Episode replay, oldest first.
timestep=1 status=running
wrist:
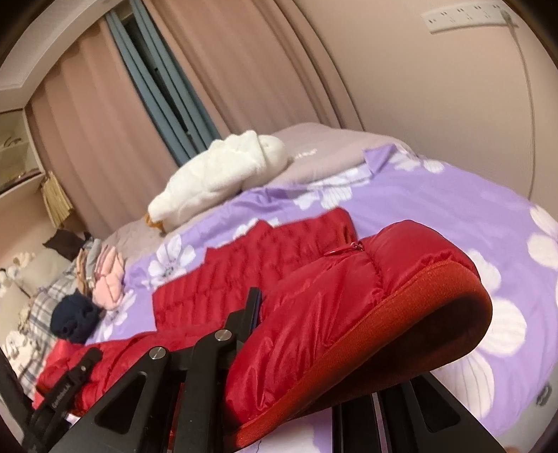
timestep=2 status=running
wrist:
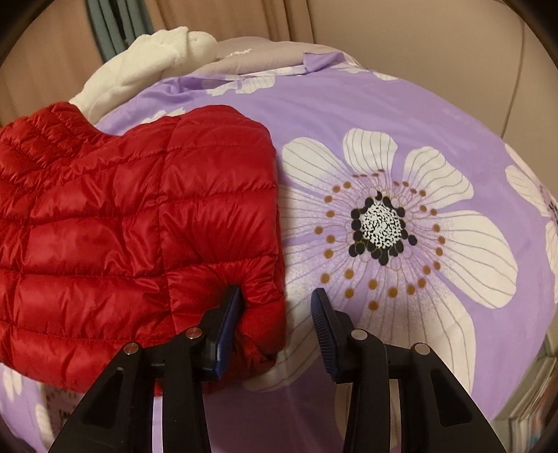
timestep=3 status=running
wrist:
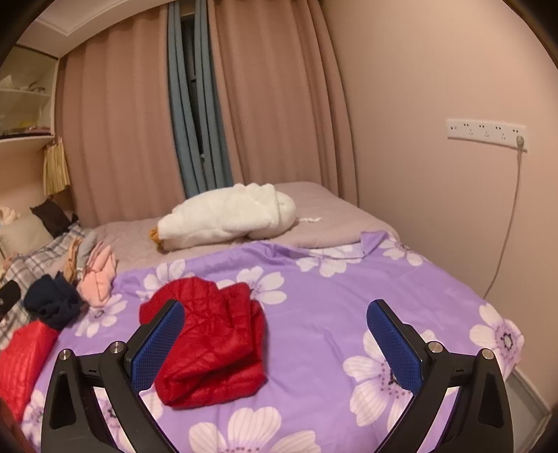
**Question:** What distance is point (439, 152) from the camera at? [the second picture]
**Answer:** 16.5 centimeters.

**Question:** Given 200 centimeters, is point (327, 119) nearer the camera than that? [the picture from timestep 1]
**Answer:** yes

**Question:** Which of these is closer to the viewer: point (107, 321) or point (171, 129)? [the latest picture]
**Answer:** Point (107, 321).

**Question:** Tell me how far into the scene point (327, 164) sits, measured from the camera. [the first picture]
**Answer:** Maybe 60.8 centimeters.

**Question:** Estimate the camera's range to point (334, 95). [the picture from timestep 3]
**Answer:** Estimated at 133.8 centimeters.

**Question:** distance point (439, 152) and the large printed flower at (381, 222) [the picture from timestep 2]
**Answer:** Around 12.2 centimeters.

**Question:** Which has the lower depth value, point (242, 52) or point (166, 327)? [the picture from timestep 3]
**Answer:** Point (166, 327), I think.

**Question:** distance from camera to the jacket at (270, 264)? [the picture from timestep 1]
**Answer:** Roughly 33.1 centimeters.

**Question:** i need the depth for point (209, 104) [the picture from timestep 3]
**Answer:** Roughly 121.4 centimeters.

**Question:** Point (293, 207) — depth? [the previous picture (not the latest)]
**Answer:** 15.1 centimeters or so.

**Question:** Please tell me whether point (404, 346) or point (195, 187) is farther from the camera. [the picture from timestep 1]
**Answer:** Point (195, 187) is farther.

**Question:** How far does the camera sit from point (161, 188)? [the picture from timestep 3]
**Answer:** It's 134.9 centimeters away.

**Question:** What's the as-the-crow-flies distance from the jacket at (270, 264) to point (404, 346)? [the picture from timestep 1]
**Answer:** About 28.7 centimeters.

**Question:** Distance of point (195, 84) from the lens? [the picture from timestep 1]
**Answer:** I'd say 106.9 centimeters.

